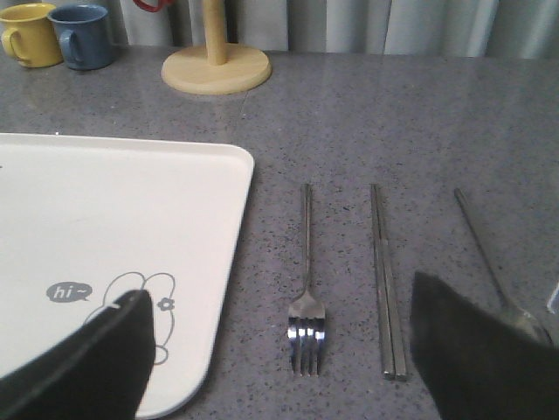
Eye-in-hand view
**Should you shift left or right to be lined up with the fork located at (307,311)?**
right

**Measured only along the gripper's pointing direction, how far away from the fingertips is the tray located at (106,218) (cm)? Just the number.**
23.7

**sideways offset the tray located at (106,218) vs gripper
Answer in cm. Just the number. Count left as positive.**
14.9

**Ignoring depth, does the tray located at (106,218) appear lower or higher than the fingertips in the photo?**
higher

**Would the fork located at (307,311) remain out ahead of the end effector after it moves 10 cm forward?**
yes

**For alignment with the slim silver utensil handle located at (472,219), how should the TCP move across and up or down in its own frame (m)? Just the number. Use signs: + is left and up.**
[-0.160, -0.072]

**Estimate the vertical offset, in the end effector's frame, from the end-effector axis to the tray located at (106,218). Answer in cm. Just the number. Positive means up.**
-7.2

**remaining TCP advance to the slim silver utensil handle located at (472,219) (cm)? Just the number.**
23.9

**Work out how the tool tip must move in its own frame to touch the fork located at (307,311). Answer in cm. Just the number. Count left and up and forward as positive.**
[-1.7, -10.2, 14.9]

